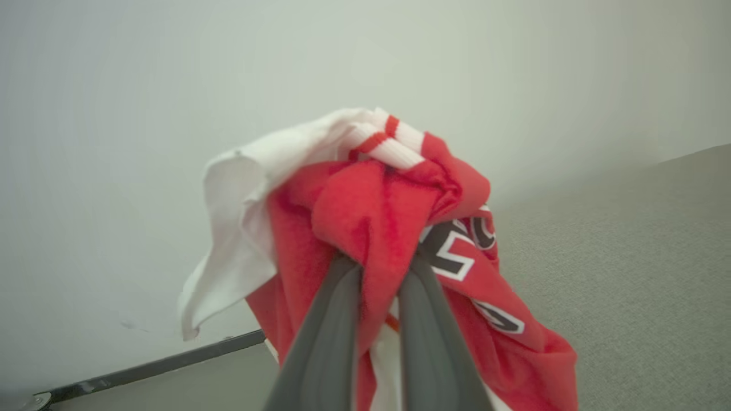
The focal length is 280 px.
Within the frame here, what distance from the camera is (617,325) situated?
0.237 meters

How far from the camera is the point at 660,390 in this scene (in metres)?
0.190

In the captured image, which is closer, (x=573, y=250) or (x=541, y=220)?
(x=573, y=250)

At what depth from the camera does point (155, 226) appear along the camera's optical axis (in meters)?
0.577

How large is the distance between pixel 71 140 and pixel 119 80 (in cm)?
14.7

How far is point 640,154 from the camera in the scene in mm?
744

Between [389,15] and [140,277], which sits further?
[140,277]

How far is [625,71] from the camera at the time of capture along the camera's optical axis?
2.090ft

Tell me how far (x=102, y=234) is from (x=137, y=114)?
269 mm

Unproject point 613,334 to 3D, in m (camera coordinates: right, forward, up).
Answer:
(0.210, 0.232, -0.111)

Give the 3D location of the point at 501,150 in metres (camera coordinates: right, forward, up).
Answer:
(0.319, 0.664, 0.124)

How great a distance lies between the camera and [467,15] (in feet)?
1.714

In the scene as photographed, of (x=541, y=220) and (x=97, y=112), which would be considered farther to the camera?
(x=97, y=112)

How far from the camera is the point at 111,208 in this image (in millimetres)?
544

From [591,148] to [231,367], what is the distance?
106.9 cm

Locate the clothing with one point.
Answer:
(366, 211)

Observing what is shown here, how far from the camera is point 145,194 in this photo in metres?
0.548

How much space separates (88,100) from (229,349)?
64.4 cm
